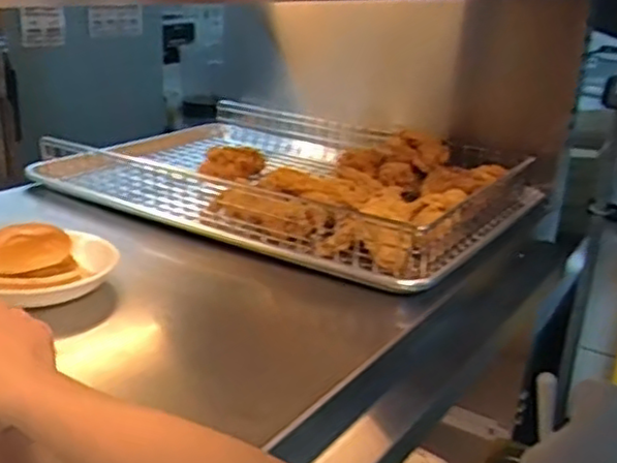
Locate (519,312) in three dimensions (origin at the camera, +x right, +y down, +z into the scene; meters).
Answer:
(0.354, 0.136, 1.211)

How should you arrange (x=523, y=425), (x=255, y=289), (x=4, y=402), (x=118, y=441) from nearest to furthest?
1. (x=118, y=441)
2. (x=4, y=402)
3. (x=255, y=289)
4. (x=523, y=425)

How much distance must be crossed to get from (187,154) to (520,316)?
63.1cm

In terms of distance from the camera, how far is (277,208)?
0.869m

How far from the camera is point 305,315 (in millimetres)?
864

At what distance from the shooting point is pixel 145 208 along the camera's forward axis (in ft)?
3.146

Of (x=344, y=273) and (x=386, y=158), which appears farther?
(x=386, y=158)

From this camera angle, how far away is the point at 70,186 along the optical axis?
1.013 metres

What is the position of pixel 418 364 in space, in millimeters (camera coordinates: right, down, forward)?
(190, 230, 1251)

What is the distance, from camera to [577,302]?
1.179m

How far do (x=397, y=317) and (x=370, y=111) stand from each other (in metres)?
0.778

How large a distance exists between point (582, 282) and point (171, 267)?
646mm

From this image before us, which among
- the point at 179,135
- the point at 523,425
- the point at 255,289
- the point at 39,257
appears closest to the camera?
the point at 39,257

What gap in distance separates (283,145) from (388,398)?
49.0cm

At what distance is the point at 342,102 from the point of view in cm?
147.5

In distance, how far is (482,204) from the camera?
918 mm

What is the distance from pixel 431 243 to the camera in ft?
2.671

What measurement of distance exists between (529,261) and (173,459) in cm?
88.4

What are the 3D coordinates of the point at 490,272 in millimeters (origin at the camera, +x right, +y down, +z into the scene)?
(297, 67, 1177)

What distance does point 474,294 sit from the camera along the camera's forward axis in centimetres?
120.3

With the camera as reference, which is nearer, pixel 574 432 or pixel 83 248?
pixel 83 248

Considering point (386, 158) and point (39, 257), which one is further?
point (386, 158)

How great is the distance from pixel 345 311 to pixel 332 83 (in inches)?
28.83
